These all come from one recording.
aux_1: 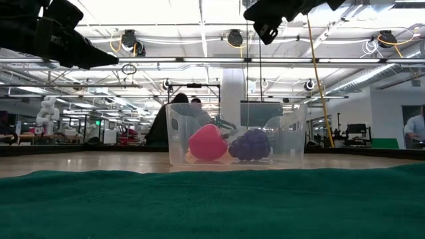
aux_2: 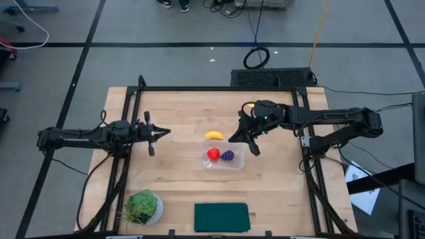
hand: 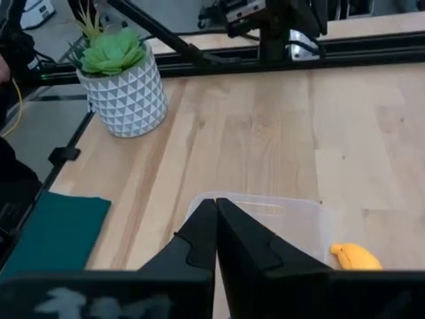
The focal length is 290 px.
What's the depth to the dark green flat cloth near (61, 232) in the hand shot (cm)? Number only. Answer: 38.7
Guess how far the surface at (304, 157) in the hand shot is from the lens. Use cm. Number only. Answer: 44.1
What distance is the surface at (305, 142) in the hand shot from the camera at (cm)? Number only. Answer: 46.0
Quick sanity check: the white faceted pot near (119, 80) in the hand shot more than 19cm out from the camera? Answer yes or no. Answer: yes
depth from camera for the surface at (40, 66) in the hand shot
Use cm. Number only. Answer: 69.6
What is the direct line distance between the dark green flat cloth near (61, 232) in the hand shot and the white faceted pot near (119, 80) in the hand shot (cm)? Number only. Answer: 24.2
